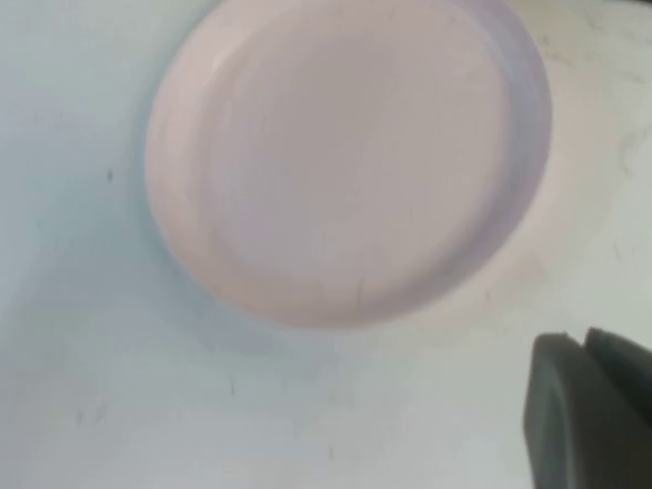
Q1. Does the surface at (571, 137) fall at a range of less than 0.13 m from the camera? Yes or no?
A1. No

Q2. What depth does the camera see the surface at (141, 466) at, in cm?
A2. 31.9 cm

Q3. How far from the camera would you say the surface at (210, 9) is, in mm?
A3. 376 mm

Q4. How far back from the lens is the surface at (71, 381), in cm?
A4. 34.2 cm

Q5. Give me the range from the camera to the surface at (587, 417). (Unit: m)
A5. 0.085 m

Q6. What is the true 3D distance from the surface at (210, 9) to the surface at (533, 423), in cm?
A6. 32.3 cm

